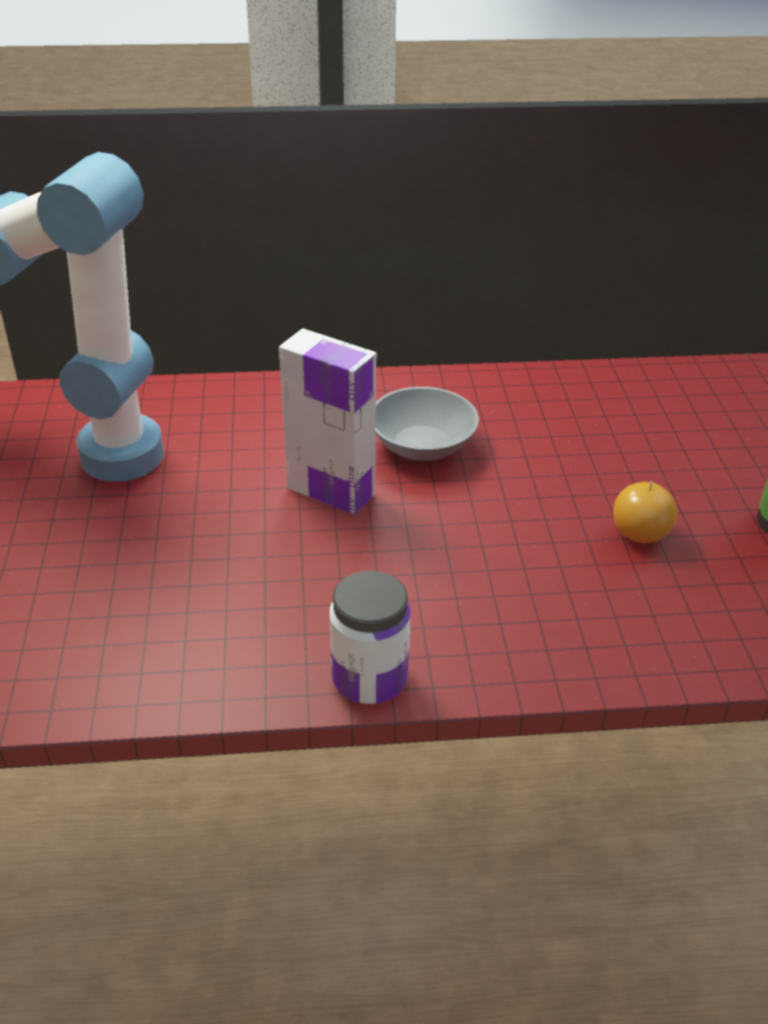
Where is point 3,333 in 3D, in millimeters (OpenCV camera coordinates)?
(-1079, -506, 3027)

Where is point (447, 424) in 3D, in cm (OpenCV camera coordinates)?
(7.4, -10.2, 124.9)

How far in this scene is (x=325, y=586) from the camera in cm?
105.1

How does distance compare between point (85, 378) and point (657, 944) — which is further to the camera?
point (657, 944)

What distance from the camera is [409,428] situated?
4.106 feet

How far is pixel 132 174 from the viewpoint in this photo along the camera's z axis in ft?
3.329

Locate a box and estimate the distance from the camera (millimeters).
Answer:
(329, 419), 1074 millimeters

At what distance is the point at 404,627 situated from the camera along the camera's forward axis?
2.927 feet

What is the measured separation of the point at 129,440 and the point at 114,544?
5.19 inches

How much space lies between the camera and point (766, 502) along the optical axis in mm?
1110

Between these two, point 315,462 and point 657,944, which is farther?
point 657,944

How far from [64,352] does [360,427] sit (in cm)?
75.0

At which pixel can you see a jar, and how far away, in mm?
(369, 636), 880 mm

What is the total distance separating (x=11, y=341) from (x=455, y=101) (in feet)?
11.161

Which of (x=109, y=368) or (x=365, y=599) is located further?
(x=109, y=368)

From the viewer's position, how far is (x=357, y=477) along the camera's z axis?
3.637ft

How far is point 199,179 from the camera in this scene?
1.485 metres

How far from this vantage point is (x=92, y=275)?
1028mm

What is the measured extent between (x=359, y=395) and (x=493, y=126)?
621mm
